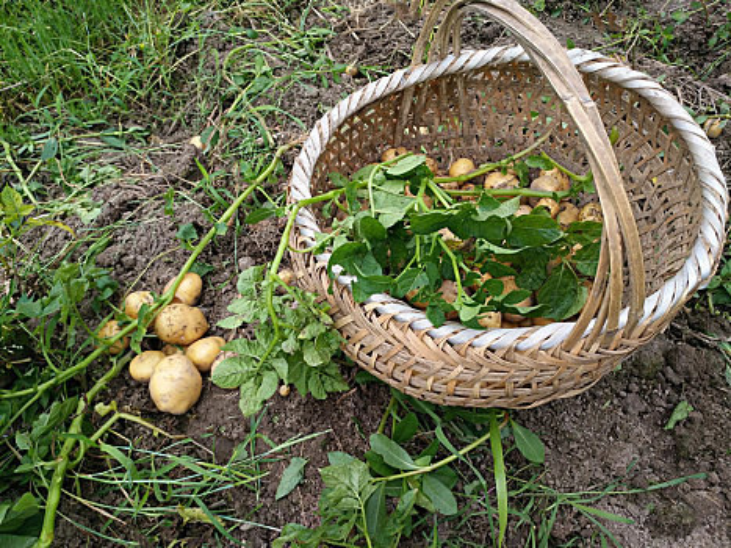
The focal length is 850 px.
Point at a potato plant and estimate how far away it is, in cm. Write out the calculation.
Pixel: (412, 265)
Edges: (212, 365), (590, 187)
Size in the image = sqrt((590 - 212)^2 + (365 - 187)^2) = 418 px
Physical size: about 39.8 cm
Distance from the camera = focal length * physical size / size in the image = 850 * 39.8 / 418 = 80.9 cm
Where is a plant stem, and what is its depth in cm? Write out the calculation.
Pixel: (445, 459)
Edges: (374, 481), (506, 423)
Size in the image = sqrt((506 - 374)^2 + (481 - 423)^2) = 144 px
Physical size: about 14.4 cm
Distance from the camera = focal length * physical size / size in the image = 850 * 14.4 / 144 = 85.0 cm
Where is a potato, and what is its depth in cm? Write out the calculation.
Pixel: (176, 384)
Edges: (172, 414), (177, 356)
Size in the image = sqrt((177 - 172)^2 + (414 - 356)^2) = 58 px
Physical size: about 6.1 cm
Distance from the camera = focal length * physical size / size in the image = 850 * 6.1 / 58 = 89.4 cm
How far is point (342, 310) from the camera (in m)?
0.828
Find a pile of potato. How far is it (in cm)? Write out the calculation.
Pixel: (525, 207)
Edges: (506, 328), (507, 169)
Size in the image = sqrt((507 - 506)^2 + (328 - 169)^2) = 159 px
Physical size: about 18.1 cm
Distance from the camera = focal length * physical size / size in the image = 850 * 18.1 / 159 = 96.8 cm
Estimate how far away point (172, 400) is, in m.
0.889
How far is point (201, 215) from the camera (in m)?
1.068
